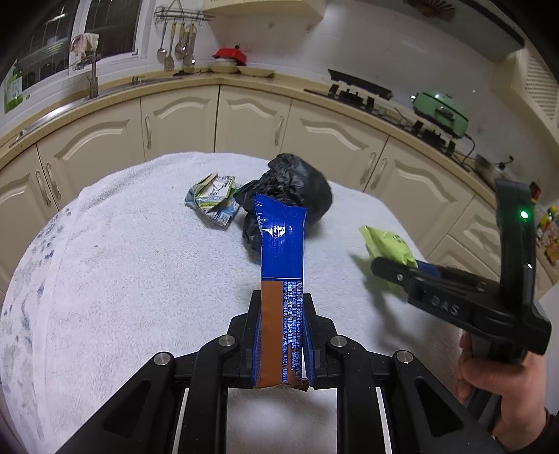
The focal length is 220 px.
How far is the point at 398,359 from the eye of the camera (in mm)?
62

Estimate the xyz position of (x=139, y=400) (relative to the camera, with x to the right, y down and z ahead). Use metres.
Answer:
(-0.043, 0.047, 0.045)

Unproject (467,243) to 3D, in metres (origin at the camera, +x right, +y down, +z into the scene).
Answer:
(0.774, -0.005, 0.689)

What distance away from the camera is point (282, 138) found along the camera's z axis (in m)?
0.888

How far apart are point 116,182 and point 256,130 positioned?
80.2cm

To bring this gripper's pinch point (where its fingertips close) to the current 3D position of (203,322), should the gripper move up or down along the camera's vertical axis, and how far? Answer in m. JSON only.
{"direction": "down", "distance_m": 0.026}

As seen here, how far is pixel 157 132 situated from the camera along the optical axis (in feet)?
2.369

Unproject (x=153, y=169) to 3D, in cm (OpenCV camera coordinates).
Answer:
(-19.6, -11.5, 29.1)

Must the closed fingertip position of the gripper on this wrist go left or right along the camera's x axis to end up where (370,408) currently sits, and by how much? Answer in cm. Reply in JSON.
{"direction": "right", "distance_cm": 2.4}

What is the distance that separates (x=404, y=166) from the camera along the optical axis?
2.279 feet

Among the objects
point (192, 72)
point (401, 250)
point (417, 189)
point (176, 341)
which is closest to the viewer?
point (176, 341)

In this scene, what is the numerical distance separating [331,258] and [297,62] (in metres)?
1.461

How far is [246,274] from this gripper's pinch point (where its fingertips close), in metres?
0.079

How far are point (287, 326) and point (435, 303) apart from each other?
10.5cm

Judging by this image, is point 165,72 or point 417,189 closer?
point 417,189

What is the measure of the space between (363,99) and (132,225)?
973 millimetres

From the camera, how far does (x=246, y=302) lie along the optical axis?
18.3 cm

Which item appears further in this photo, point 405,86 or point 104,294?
point 405,86

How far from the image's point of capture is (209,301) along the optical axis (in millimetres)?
176

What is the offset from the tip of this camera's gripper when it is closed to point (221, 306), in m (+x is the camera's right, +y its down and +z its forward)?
(-0.048, 0.016, 0.045)

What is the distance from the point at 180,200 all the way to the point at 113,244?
3.98 inches

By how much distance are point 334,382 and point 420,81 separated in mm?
1430

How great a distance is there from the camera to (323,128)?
30.37 inches

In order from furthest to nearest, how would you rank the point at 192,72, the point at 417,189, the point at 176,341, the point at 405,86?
the point at 192,72, the point at 405,86, the point at 417,189, the point at 176,341

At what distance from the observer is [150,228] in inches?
8.45

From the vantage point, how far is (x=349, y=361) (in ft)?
0.208
